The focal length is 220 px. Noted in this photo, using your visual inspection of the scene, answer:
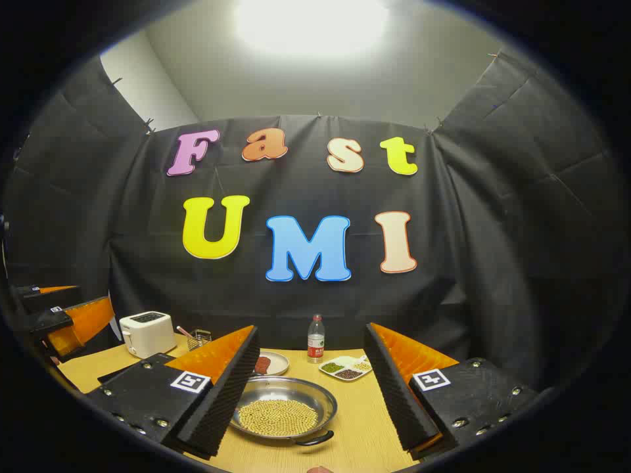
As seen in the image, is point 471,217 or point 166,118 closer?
point 471,217

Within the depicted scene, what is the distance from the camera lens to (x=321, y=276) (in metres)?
0.830

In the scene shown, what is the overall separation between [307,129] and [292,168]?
1.086 ft

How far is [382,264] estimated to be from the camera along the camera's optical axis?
83.7cm

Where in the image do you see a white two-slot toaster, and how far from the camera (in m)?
[147,333], 0.440 m

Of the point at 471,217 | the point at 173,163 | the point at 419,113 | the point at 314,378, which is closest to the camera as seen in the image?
the point at 314,378

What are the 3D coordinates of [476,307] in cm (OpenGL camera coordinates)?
(65.2, -31.5, -61.8)

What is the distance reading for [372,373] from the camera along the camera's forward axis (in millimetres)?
536

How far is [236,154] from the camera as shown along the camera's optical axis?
955 mm

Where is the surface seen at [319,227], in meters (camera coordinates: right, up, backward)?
(0.018, 0.042, -0.877)

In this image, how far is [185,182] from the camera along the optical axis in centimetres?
88.2

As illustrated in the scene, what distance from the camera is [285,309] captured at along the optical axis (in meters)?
0.797

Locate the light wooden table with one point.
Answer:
(366, 420)

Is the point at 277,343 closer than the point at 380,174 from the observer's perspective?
Yes

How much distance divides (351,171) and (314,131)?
0.358 metres

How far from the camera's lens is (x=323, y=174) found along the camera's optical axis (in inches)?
37.08

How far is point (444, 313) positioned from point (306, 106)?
2589 mm

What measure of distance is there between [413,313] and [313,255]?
1.717 ft

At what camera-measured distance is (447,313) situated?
738 mm
